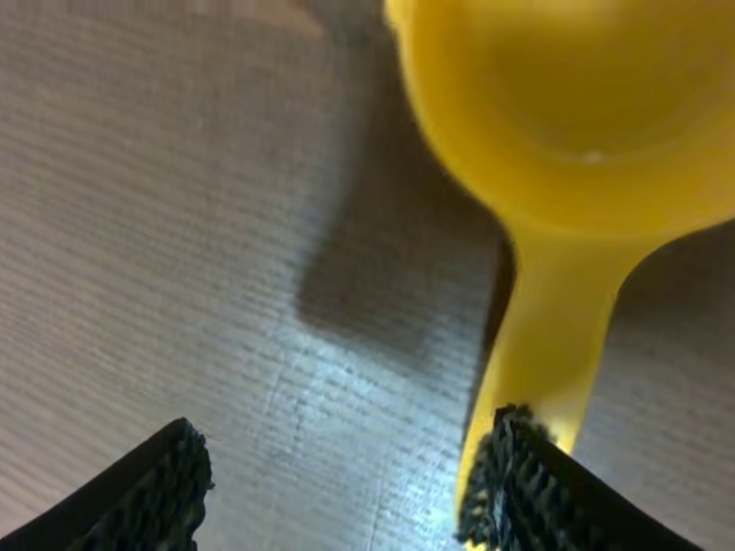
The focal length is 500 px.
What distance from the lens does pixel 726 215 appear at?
3.76 inches

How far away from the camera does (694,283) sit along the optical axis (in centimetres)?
10.3

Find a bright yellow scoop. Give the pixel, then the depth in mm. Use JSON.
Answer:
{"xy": [574, 138], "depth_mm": 98}

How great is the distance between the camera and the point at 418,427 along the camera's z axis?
0.126 meters

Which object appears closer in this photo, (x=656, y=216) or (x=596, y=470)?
(x=656, y=216)

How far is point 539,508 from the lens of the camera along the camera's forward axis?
0.074m

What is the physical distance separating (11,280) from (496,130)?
144 mm

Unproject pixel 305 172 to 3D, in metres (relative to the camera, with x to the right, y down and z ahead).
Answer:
(-0.015, -0.024, 0.116)

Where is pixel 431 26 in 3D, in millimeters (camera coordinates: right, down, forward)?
(12, -48, 97)

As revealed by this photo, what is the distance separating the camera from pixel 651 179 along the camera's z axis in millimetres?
94

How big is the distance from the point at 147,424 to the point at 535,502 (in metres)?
0.117

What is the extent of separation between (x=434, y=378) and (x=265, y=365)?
44 millimetres

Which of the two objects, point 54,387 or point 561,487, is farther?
point 54,387

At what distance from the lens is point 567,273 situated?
0.342 ft

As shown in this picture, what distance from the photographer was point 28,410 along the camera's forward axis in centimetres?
15.8

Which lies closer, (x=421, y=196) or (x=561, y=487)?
(x=561, y=487)

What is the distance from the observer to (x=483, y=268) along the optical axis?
11.2 centimetres

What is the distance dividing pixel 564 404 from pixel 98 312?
0.126 metres
